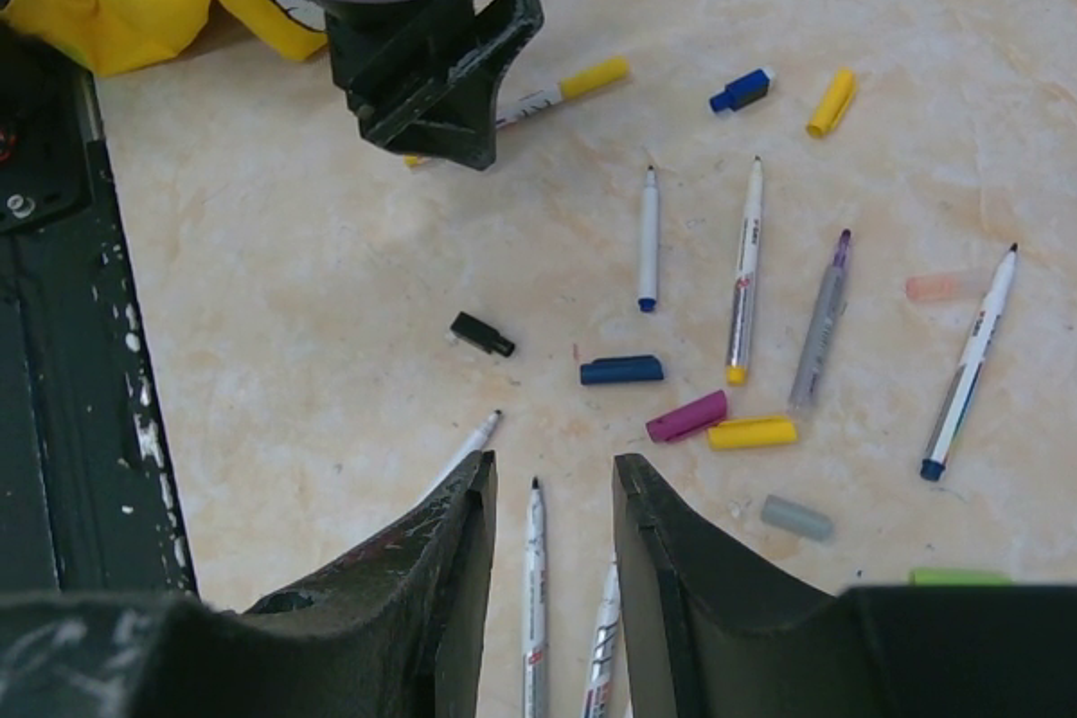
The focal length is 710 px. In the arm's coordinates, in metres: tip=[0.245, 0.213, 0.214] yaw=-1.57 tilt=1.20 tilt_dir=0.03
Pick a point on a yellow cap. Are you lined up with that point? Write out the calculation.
Yellow cap: at (836, 99)
Where the gripper would land if lowered vertically: (591, 548)
Error right in the image ≈ 0.140 m
Error up in the image ≈ 0.241 m
Image right, in the arm's axes = (cos(yaw), sin(yaw)) = (cos(-1.57), sin(-1.57)) = (0.001, -1.000)
Image up, in the arm's axes = (-sin(yaw), cos(yaw)) = (1.000, 0.001)
Move = error right * image right + error up * image up = 0.140 * (0.001, -1.000) + 0.241 * (1.000, 0.001) = (0.241, -0.140) m
Target = tip + move = (0.245, 0.213) + (0.241, -0.140) = (0.486, 0.073) m
Distance to move = sqrt(0.241^2 + (-0.140)^2) = 0.279 m
Lined up (within 0.02 m)? 0.279 >= 0.02, so no
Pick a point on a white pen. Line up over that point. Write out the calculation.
White pen: at (752, 211)
Where the gripper would land if lowered vertically: (591, 548)
Error right in the image ≈ 0.088 m
Error up in the image ≈ 0.173 m
Image right, in the arm's axes = (cos(yaw), sin(yaw)) = (cos(-1.57), sin(-1.57)) = (0.001, -1.000)
Image up, in the arm's axes = (-sin(yaw), cos(yaw)) = (1.000, 0.001)
Move = error right * image right + error up * image up = 0.088 * (0.001, -1.000) + 0.173 * (1.000, 0.001) = (0.173, -0.088) m
Target = tip + move = (0.245, 0.213) + (0.173, -0.088) = (0.418, 0.125) m
Distance to move = sqrt(0.173^2 + (-0.088)^2) = 0.194 m
Lined up before the move (within 0.02 m)? 0.194 >= 0.02, so no
